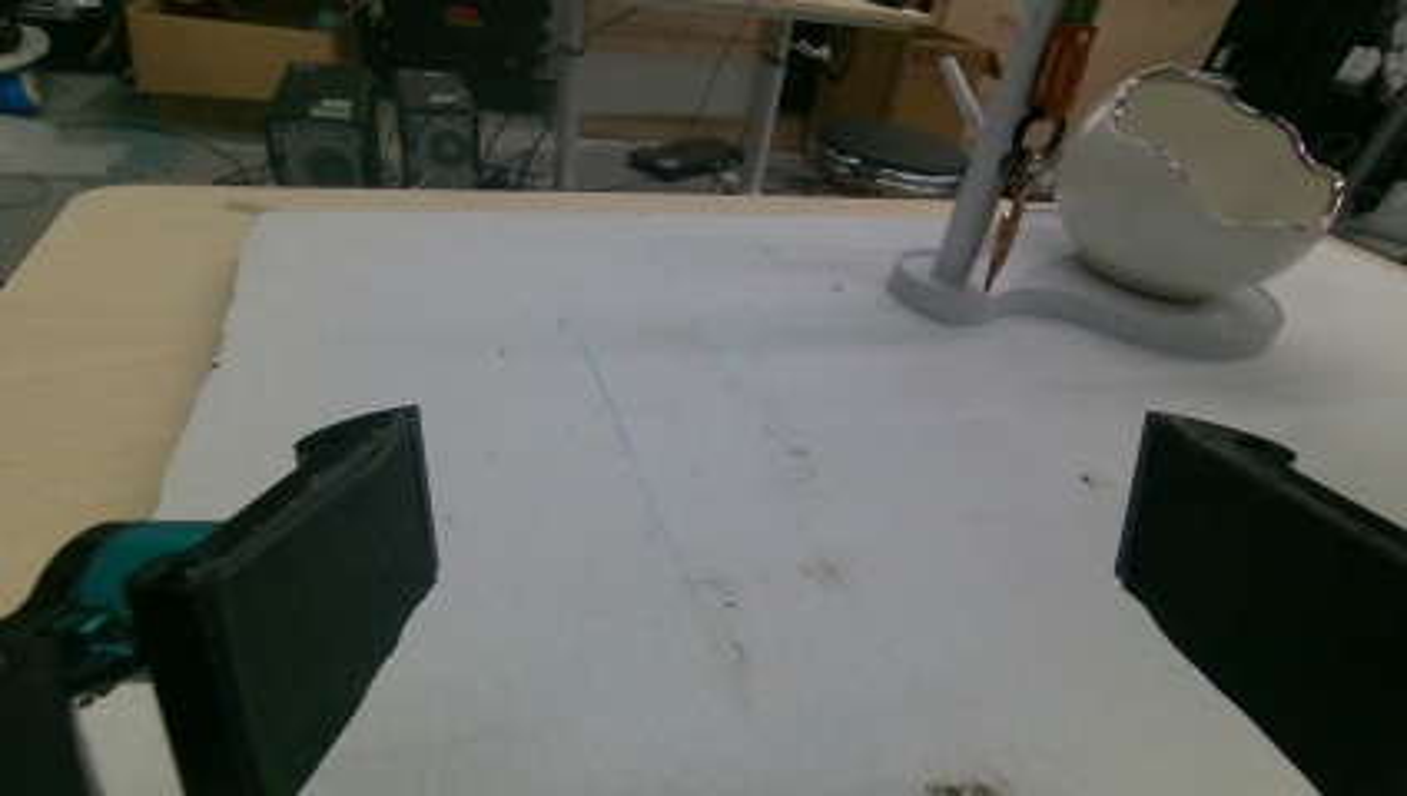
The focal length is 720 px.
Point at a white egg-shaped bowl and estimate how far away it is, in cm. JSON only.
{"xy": [1199, 200], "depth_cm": 35.0}
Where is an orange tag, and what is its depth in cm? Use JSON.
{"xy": [1073, 38], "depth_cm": 29.7}
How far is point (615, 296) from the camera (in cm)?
33.6
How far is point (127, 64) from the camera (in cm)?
233.1
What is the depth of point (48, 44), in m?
2.166
